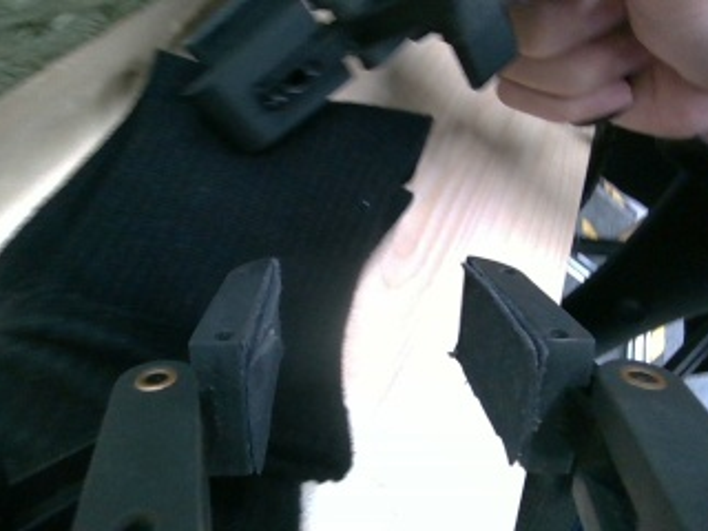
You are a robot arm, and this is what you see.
[request] Distance from camera to the spot at (155, 233): does it exceed 0.3 m? Answer yes or no.
[reply] No
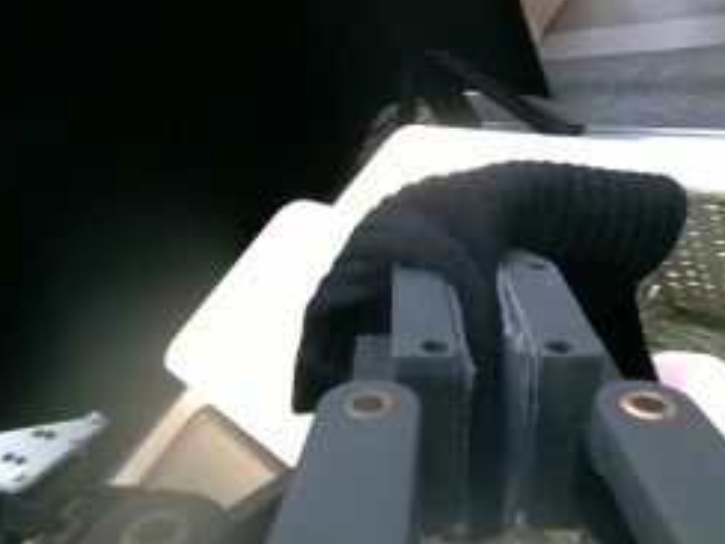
[request] Distance from camera to the spot at (655, 167): does it exceed 1 m? Answer yes or no.
[reply] No
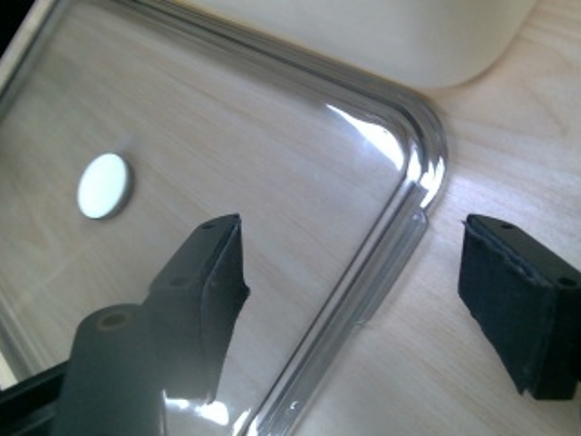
[request] Distance from camera to the spot at (418, 91): does it exceed 0.07 m? Answer yes or no.
[reply] Yes
